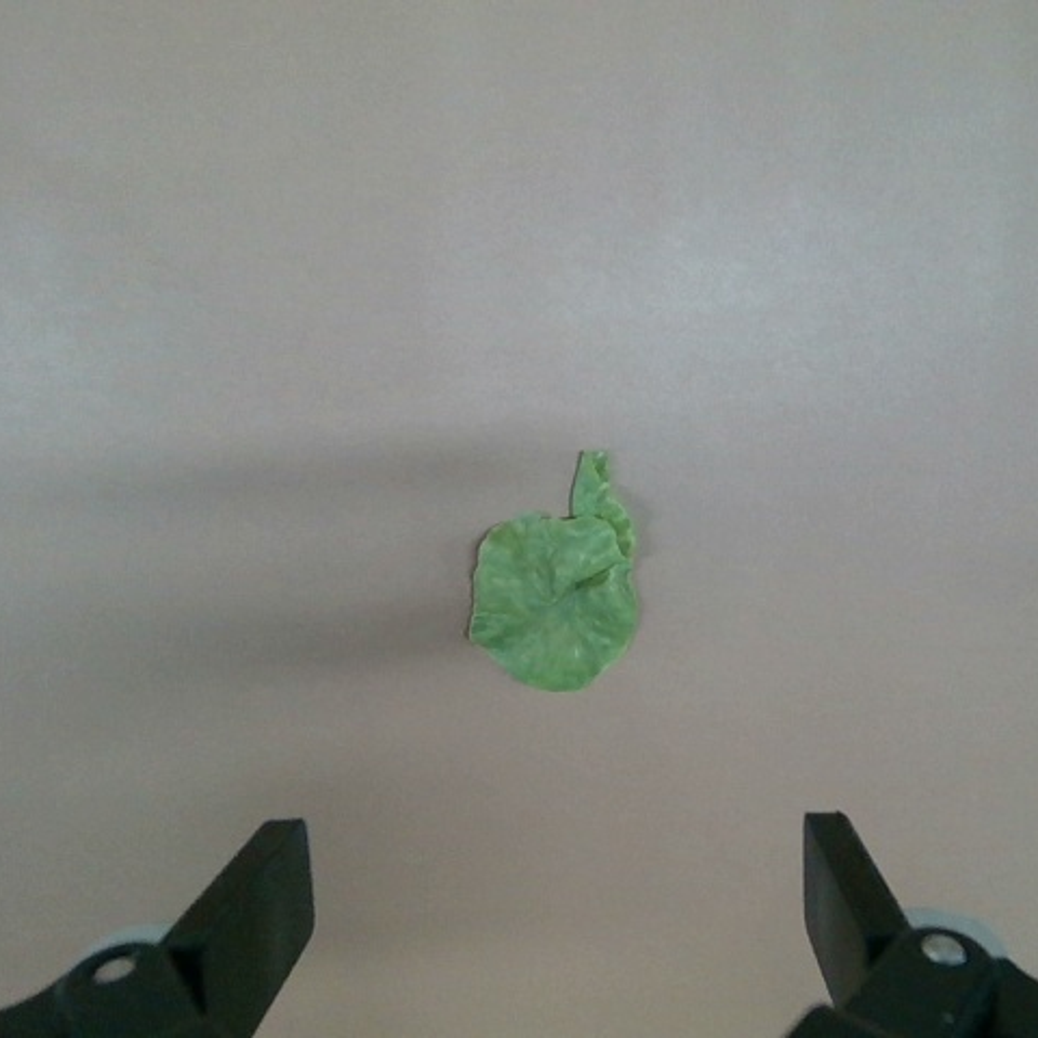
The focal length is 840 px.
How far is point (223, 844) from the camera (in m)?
0.53
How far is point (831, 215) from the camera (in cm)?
47.7
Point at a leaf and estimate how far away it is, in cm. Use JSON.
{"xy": [554, 617], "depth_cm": 51.0}
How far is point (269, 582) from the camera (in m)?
0.50
